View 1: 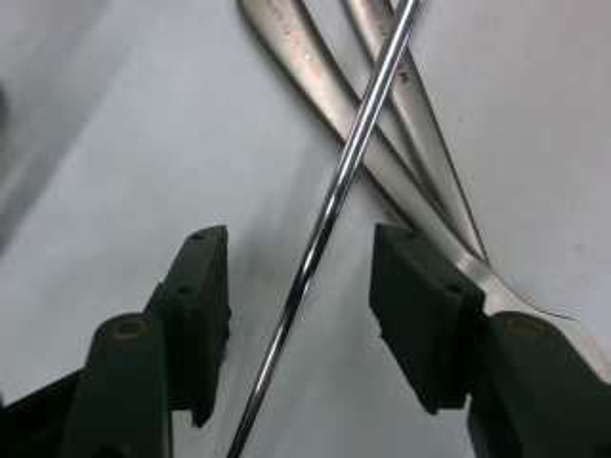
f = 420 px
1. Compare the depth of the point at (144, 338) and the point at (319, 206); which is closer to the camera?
point at (144, 338)
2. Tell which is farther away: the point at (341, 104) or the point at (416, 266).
point at (341, 104)
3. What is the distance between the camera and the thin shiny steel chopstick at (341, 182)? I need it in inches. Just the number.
5.0
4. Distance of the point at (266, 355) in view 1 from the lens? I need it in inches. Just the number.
5.0
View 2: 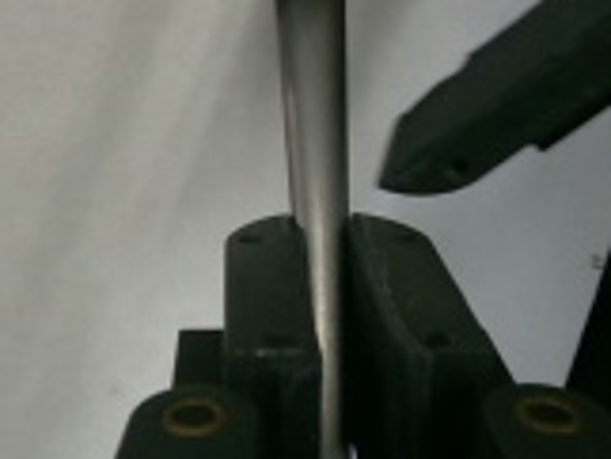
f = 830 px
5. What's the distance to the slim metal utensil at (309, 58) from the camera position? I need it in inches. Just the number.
3.9
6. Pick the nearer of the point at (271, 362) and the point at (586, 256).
point at (271, 362)
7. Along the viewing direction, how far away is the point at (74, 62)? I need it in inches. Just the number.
6.5
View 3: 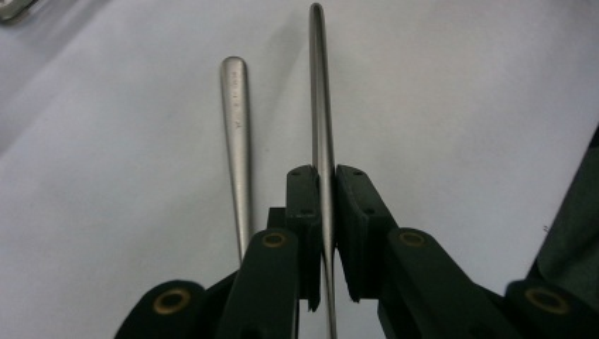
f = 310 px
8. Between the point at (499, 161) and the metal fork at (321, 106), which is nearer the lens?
metal fork at (321, 106)
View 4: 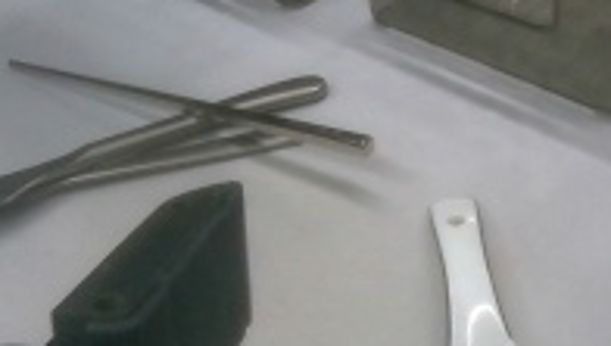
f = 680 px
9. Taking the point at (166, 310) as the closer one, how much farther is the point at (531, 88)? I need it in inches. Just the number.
8.4
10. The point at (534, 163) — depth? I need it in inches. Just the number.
10.0
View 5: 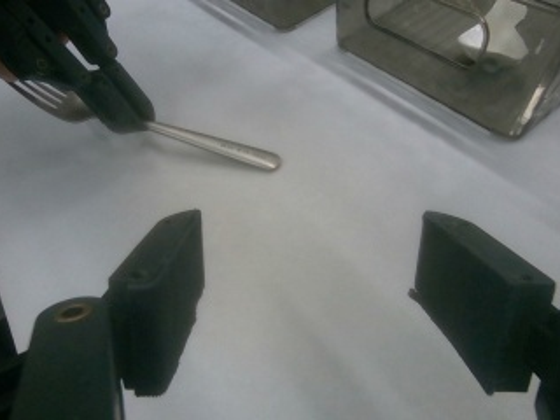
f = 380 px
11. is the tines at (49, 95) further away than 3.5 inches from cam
yes
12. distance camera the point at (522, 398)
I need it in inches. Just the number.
5.8
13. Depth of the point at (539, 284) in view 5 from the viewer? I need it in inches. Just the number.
2.6
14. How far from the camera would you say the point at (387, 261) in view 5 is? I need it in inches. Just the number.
7.4
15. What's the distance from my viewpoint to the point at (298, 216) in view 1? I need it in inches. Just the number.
5.0
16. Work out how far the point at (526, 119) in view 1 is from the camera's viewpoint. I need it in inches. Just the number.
5.4
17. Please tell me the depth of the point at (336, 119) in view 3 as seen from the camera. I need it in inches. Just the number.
6.2
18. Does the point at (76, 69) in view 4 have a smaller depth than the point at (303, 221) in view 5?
no
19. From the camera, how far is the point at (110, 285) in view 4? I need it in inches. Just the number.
3.0
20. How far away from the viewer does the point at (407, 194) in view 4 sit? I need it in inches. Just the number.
10.2
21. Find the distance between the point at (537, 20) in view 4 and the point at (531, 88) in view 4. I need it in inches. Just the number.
1.4
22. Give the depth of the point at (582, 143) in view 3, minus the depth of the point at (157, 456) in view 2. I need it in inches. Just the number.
4.3
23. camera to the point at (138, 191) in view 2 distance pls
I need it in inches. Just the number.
6.5
